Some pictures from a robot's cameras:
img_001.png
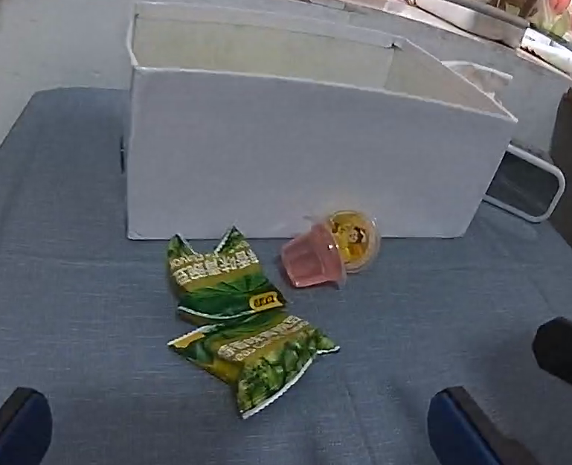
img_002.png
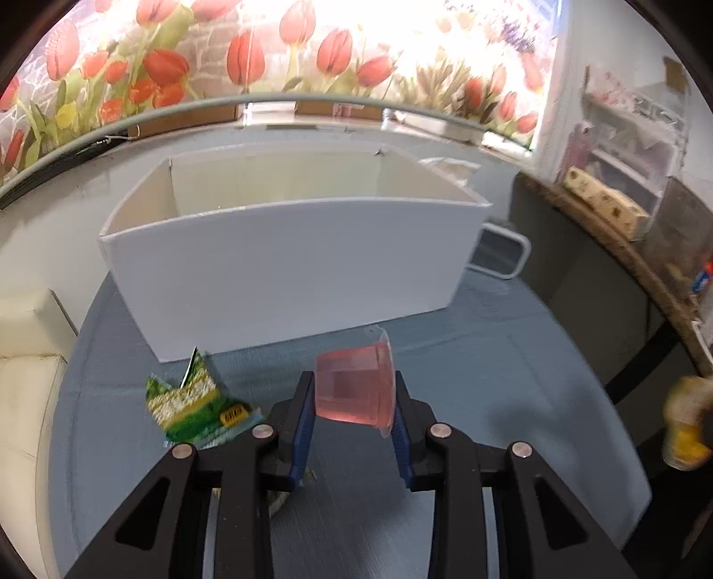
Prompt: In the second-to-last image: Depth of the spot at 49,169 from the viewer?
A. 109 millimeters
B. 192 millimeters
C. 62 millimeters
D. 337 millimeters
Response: D

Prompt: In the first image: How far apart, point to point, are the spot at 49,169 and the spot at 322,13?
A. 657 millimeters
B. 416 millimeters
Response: B

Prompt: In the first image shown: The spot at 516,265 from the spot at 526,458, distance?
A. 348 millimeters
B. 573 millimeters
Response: A

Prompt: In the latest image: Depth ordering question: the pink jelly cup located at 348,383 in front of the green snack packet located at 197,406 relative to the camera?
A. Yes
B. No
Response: A

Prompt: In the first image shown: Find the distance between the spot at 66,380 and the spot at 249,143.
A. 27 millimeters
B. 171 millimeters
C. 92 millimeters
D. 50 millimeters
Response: B

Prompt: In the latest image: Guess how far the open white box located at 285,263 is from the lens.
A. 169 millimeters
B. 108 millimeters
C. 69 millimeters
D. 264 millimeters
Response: A

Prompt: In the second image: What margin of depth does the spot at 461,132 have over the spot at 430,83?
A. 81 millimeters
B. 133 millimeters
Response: B

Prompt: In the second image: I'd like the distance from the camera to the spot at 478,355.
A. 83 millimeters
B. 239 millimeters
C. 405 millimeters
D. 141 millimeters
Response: B

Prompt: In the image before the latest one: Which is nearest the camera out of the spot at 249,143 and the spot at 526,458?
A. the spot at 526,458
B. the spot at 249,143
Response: A

